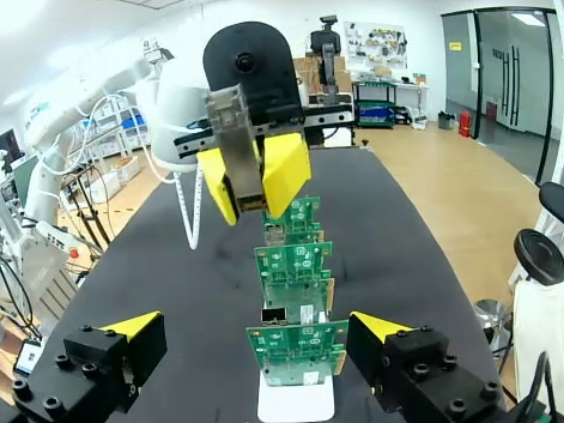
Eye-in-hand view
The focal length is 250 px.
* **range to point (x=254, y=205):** 0.107 m.
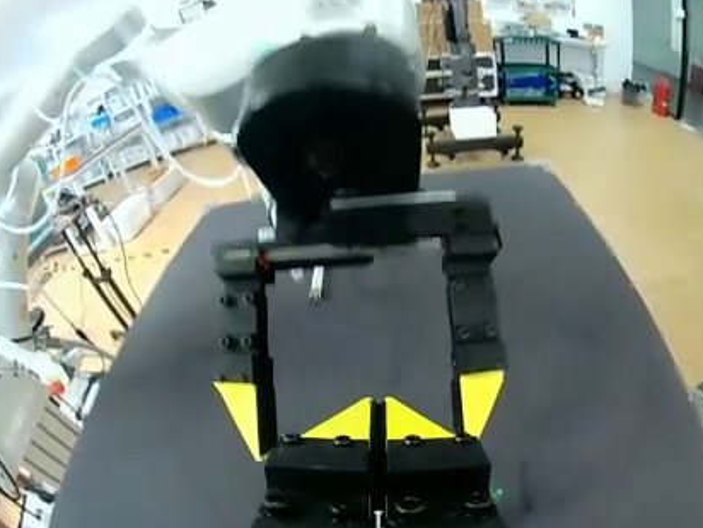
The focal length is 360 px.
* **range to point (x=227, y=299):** 0.168 m.
